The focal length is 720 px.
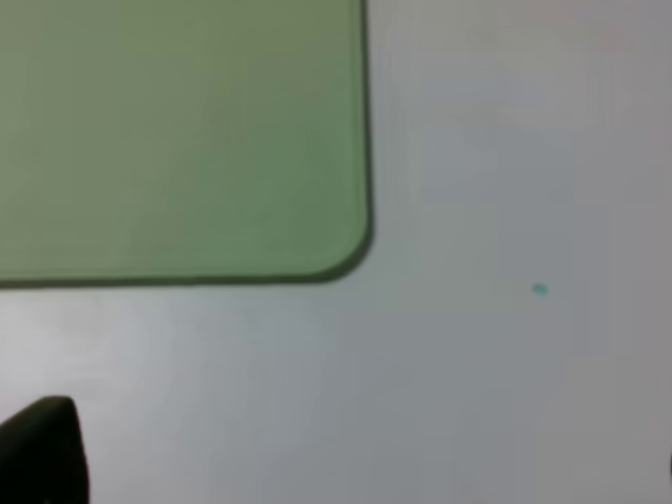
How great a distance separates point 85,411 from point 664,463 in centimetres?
30.2

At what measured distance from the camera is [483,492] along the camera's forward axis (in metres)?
0.368

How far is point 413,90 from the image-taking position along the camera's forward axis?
44.0cm

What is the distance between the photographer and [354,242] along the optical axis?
0.403m

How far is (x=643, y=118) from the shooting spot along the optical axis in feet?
1.450

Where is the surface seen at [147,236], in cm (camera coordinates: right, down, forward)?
(-10.4, -0.8, 39.9)

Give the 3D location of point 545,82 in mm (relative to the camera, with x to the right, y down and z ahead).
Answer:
(129, -105, 447)

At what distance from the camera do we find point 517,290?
403 mm

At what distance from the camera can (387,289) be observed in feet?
1.308

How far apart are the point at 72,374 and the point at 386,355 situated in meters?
0.164

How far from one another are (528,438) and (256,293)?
6.45 inches

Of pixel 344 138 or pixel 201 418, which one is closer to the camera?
pixel 201 418

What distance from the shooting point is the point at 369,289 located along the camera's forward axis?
39.8cm

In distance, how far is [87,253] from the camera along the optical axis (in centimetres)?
39.5

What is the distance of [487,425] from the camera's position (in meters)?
0.379

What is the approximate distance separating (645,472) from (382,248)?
7.15 inches

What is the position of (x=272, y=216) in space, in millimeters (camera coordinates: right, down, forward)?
(-36, -20, 407)

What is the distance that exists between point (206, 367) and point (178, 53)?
0.627ft

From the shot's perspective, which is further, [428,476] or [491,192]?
[491,192]

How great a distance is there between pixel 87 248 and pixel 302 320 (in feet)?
0.406

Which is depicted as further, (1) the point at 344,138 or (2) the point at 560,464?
(1) the point at 344,138
